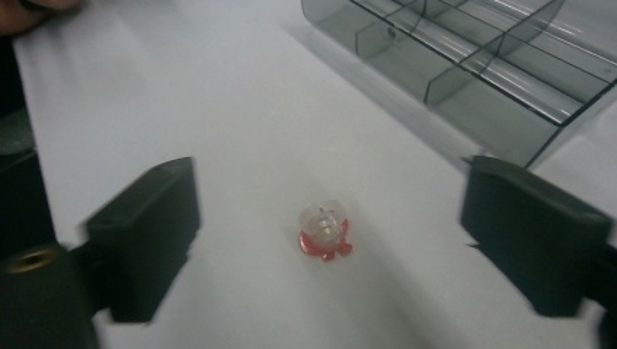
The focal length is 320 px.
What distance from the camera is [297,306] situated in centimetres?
13.9

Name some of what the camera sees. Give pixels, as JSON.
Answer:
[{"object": "box", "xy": [473, 66]}]

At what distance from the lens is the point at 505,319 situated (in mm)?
126

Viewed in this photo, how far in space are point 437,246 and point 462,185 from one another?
36 millimetres

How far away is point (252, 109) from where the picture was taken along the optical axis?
205mm

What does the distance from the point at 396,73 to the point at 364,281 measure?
0.444ft

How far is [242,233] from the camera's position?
16.0cm

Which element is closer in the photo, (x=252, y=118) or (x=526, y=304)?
(x=526, y=304)

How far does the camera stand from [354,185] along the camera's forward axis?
0.167 meters

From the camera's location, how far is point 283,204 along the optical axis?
0.166 meters

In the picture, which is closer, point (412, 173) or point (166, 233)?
point (166, 233)

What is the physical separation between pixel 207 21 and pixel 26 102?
15.1 centimetres

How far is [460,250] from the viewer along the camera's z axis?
143mm

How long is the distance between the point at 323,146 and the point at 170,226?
119 mm

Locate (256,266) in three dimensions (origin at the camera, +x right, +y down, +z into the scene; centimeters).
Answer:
(-2.4, 4.4, 15.0)

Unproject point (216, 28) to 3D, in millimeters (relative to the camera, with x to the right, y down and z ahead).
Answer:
(-76, -120, 259)

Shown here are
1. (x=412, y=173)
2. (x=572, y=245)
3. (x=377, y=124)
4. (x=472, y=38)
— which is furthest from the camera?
(x=472, y=38)

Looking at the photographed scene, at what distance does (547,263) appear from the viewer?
0.217ft
